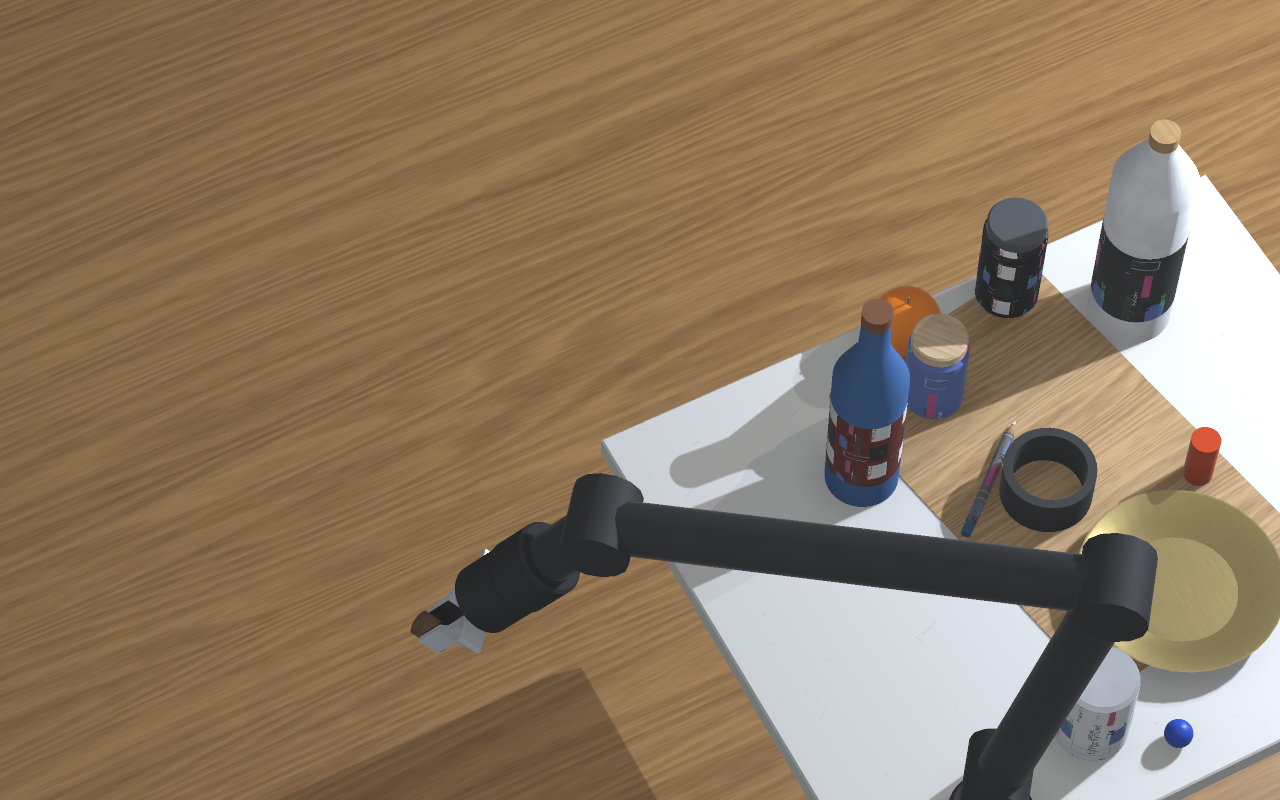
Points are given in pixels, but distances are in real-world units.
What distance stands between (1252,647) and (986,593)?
1.891 ft

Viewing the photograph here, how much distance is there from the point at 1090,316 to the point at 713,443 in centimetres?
42.6

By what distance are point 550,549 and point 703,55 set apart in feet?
5.94

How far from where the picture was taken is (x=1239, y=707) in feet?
11.24

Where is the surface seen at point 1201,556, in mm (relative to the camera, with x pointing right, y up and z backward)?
(565, -158, -3510)

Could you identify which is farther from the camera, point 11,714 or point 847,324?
point 847,324

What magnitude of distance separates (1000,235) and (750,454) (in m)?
0.34

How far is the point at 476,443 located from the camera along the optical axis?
4461 millimetres

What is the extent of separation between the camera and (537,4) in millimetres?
4844

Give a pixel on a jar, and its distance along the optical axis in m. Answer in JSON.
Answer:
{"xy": [1011, 258], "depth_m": 3.570}

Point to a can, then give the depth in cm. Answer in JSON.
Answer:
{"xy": [1103, 710], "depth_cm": 330.3}

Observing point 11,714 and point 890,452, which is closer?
point 890,452

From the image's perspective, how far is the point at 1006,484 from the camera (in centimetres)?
351.2

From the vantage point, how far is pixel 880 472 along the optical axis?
3.49 meters

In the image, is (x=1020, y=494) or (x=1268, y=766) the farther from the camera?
(x=1268, y=766)

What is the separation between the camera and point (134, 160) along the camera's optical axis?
4.70 m

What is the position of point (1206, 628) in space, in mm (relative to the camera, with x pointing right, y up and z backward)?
(563, -227, -3466)

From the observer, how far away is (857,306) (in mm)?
4572

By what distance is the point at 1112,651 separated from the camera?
3334mm
